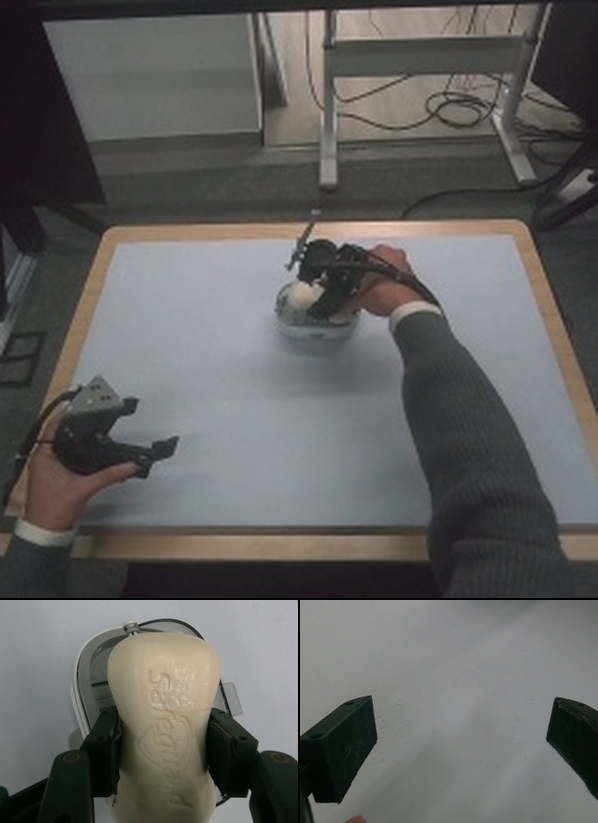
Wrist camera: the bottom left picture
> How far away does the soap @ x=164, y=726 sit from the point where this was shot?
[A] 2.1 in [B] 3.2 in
[B] 3.2 in
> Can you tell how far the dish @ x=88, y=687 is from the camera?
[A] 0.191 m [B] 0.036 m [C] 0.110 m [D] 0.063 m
[C] 0.110 m
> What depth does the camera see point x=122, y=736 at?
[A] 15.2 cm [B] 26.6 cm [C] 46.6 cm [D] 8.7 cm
[D] 8.7 cm
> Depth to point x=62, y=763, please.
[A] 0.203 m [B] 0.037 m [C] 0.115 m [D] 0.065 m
[D] 0.065 m
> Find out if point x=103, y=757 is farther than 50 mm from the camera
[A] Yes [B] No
[A] Yes
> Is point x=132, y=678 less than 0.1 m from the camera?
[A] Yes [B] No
[A] Yes
